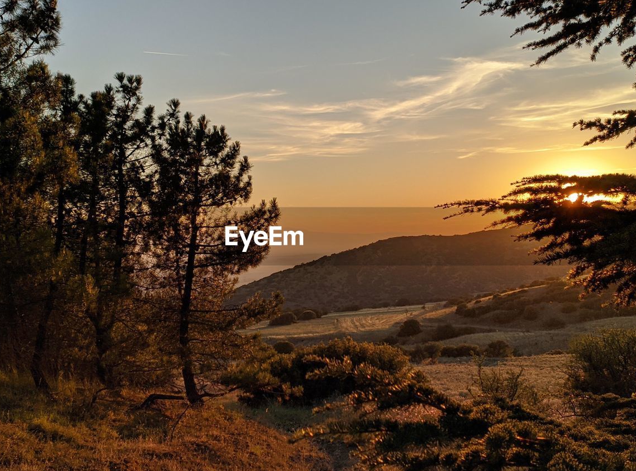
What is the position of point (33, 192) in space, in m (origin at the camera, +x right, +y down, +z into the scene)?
(-7.72, -1.18, 11.35)

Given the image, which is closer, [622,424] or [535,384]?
[622,424]

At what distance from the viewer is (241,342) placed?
13.7 m

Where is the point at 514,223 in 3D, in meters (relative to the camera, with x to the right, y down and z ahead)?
(2.26, -0.13, 4.89)

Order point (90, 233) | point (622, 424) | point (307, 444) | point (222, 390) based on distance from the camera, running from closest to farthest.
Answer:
point (622, 424) < point (307, 444) < point (90, 233) < point (222, 390)

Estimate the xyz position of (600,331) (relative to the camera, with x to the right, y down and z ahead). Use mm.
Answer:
(10433, 3537, 15728)

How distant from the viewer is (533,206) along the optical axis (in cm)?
465

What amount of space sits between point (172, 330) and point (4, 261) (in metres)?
4.97

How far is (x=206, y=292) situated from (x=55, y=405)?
5563 mm

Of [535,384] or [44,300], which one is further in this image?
[535,384]

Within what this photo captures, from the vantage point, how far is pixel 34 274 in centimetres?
1044

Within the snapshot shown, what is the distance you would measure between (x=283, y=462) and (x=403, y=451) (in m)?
7.49

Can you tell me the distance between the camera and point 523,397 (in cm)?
1261

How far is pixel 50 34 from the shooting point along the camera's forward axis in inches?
462

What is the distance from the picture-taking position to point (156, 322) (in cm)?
1313

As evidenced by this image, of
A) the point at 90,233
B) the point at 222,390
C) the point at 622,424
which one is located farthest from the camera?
the point at 222,390

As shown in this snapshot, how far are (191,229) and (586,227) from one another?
11353 mm

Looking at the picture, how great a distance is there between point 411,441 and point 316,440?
9.81 meters

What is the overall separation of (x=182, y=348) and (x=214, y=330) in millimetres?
1143

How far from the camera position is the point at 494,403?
14.0ft

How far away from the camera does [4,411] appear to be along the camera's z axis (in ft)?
25.5

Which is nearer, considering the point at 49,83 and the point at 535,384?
the point at 49,83

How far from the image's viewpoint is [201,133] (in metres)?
13.2
